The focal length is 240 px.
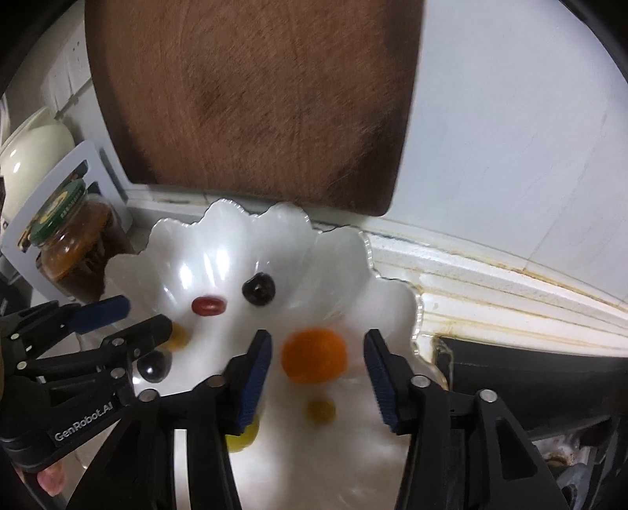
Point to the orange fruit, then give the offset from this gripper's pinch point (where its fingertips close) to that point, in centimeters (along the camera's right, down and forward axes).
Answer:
(314, 355), offset (-0.3, 1.9, 2.0)

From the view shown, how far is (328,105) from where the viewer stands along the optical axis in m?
0.102

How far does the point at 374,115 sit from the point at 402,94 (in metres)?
0.019

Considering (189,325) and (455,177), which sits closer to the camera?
(455,177)

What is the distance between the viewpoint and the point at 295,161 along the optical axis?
0.136 metres

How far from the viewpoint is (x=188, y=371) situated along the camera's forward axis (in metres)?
0.176

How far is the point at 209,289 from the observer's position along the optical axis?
21.1 cm

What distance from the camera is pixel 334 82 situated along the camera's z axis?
9.1 centimetres

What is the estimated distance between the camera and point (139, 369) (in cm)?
15.2

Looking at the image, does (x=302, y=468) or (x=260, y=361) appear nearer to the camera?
(x=260, y=361)

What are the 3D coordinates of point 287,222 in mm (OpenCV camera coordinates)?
(-25, -39, 198)

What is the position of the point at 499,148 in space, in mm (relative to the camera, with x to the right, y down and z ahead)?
(119, -80, 110)

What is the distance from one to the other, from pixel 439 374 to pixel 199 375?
0.182 meters

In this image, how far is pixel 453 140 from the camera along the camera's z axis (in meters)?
0.122

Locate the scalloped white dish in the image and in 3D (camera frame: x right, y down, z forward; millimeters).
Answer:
(220, 251), at (-89, -17, 210)

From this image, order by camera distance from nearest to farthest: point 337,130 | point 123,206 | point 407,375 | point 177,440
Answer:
point 407,375 → point 337,130 → point 177,440 → point 123,206

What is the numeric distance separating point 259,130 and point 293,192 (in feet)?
0.156

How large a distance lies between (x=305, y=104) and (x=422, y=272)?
173 millimetres

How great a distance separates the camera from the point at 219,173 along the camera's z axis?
15.9 cm
